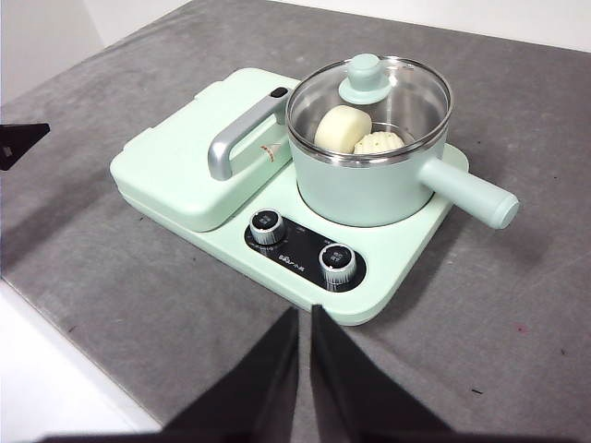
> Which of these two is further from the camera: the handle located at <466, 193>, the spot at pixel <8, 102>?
Probably the spot at pixel <8, 102>.
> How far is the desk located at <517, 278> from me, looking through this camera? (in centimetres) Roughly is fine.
Depth: 42 centimetres.
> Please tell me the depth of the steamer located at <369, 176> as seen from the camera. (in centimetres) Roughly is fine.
It's about 36 centimetres away.
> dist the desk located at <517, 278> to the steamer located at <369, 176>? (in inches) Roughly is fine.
8 inches
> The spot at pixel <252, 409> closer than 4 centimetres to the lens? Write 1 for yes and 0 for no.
0
